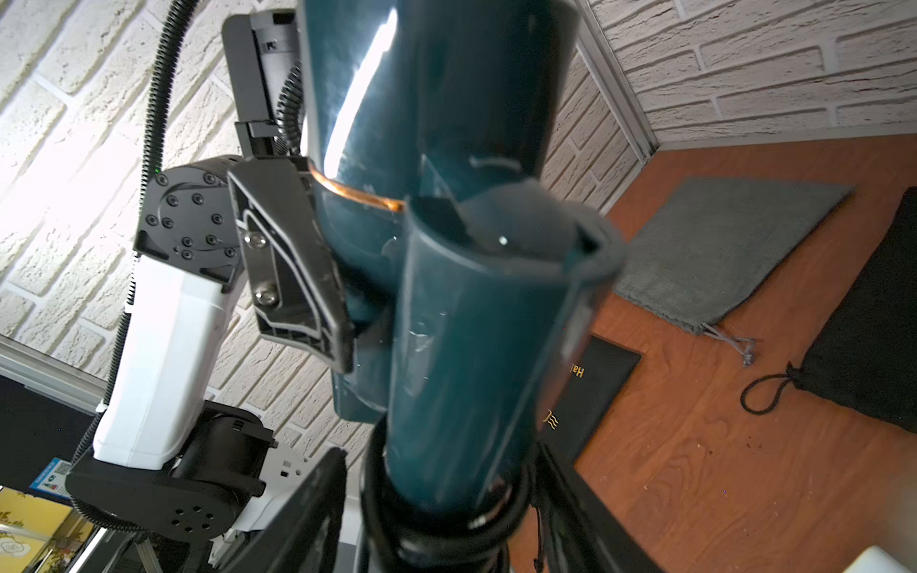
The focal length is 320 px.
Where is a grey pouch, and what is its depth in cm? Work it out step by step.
Position in the image: (719, 248)
Endpoints: (677, 326), (763, 179)
Span in the image = sqrt((763 - 677)^2 + (326 - 179)^2) = 170 px
Physical span ≈ 24.6 cm
Distance from the camera = focal length * physical span / span in the image = 320 * 24.6 / 170 = 46.3 cm
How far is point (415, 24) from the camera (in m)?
0.048
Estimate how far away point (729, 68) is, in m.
0.473
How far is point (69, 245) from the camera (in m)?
0.482
